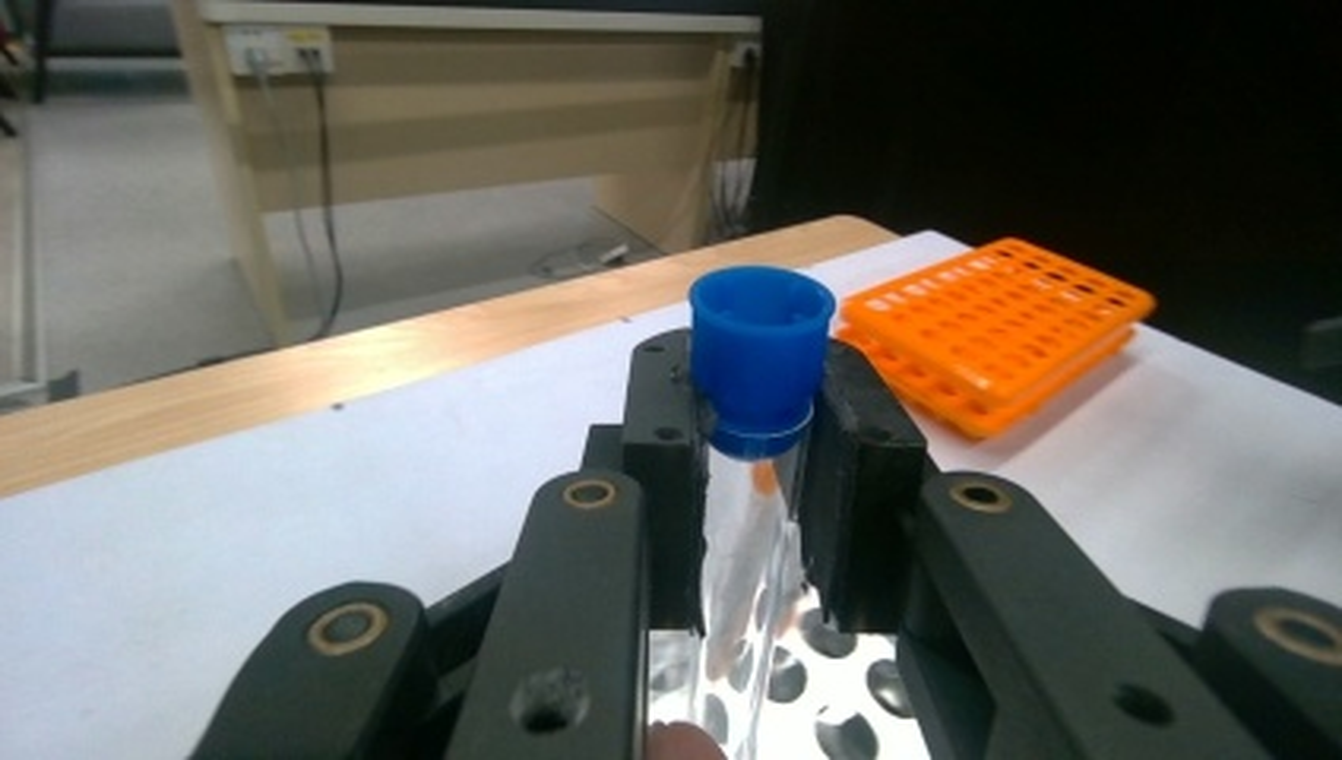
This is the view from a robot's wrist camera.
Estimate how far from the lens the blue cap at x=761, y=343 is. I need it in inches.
3.5 in or so.
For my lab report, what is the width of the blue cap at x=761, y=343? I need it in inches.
Something like 0.7 in.
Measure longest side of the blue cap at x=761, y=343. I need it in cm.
Best guess, 2.8 cm.
